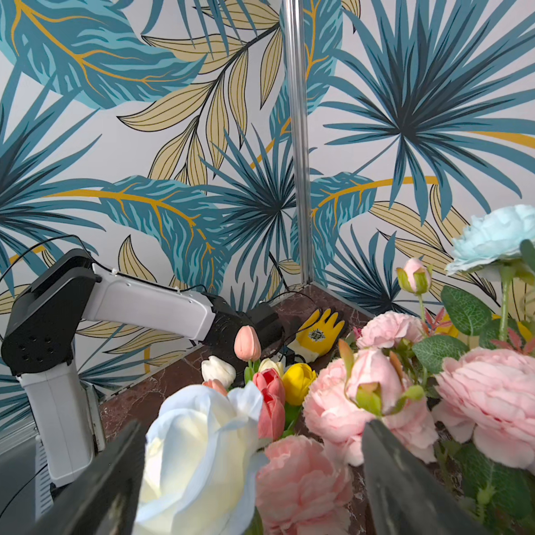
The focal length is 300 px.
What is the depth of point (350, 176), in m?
0.796
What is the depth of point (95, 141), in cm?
61.0
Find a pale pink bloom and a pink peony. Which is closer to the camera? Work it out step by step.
Pale pink bloom: at (388, 327), depth ~ 29.4 cm
Pink peony: at (509, 404), depth ~ 16.7 cm
Compare the depths: 16.7 < 29.4
Closer to the camera: pink peony
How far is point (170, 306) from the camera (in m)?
0.425
